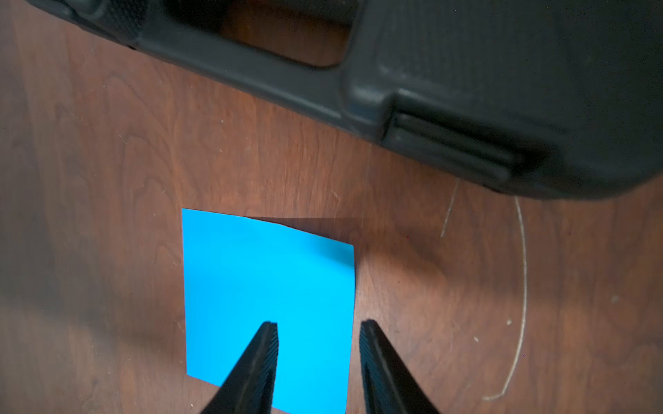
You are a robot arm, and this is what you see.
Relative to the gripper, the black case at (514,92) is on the right.
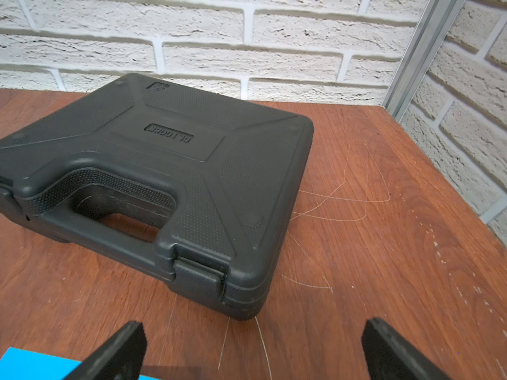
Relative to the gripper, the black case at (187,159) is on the left.
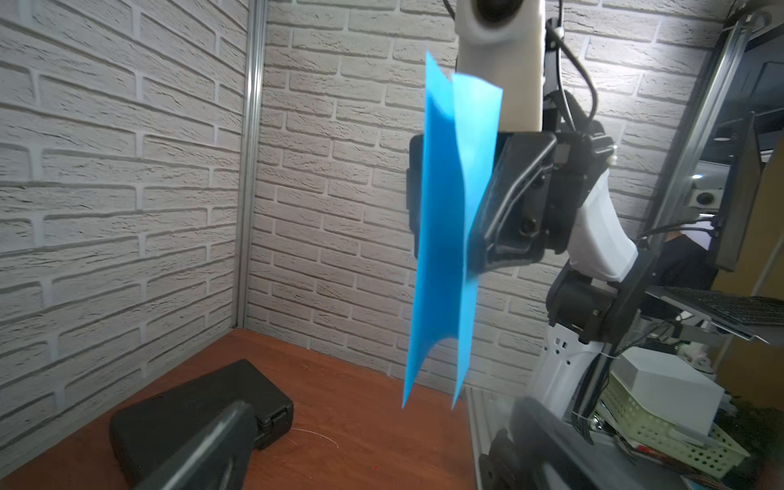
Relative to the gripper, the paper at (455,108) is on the right.
